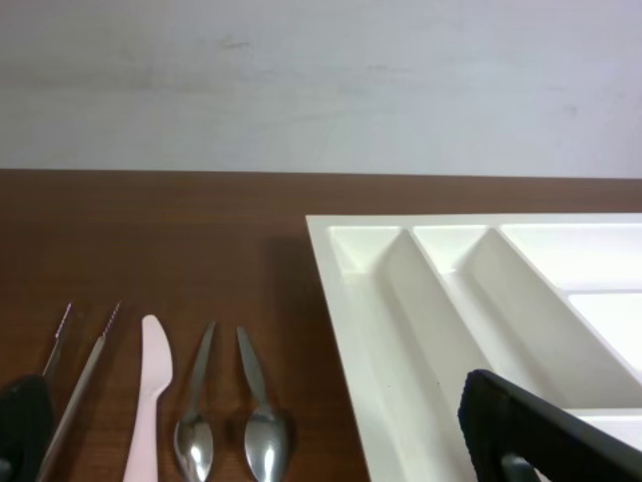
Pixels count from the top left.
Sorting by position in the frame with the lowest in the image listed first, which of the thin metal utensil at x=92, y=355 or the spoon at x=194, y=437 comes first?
the spoon
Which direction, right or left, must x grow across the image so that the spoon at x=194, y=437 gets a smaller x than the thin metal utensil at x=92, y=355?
left
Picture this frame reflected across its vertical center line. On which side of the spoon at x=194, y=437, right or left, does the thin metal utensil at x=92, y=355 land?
right
